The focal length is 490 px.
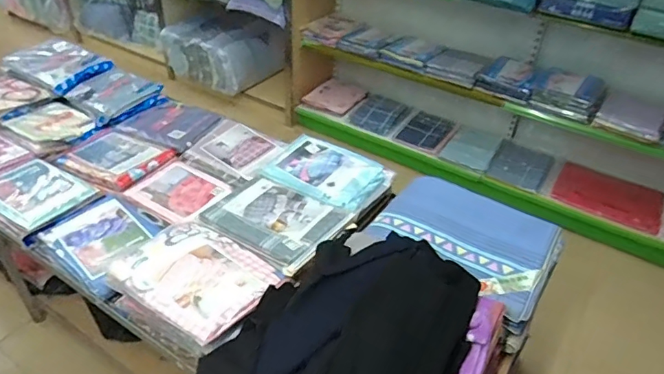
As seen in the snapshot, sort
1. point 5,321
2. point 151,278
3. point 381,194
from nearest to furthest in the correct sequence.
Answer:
1. point 151,278
2. point 381,194
3. point 5,321

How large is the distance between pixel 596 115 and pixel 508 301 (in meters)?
1.497

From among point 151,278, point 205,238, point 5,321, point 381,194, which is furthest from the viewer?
point 5,321

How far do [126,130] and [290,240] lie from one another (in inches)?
43.85

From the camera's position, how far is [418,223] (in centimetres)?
158.6

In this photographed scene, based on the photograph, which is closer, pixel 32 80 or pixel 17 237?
pixel 17 237

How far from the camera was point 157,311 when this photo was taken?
123.8cm

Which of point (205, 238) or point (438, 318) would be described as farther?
point (205, 238)

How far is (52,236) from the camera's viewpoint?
1.589 m

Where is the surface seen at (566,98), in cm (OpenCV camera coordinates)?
(116.3, -43.9, 241.9)

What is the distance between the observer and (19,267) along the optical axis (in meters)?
1.947

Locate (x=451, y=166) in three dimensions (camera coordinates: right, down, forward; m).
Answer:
(0.706, -0.119, 2.862)

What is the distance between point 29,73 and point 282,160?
1.476m

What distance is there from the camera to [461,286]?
4.024 ft

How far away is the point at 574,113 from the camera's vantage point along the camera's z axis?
95.95 inches

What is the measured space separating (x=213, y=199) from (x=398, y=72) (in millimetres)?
1534

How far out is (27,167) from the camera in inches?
73.32

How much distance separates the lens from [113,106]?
7.345 feet

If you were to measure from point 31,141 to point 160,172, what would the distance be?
601 mm

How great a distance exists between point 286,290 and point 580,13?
1.893m

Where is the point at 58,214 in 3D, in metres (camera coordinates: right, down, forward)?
(-0.924, 0.092, 1.645)

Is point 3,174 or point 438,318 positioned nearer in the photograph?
point 438,318

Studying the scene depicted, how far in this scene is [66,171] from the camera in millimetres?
1867
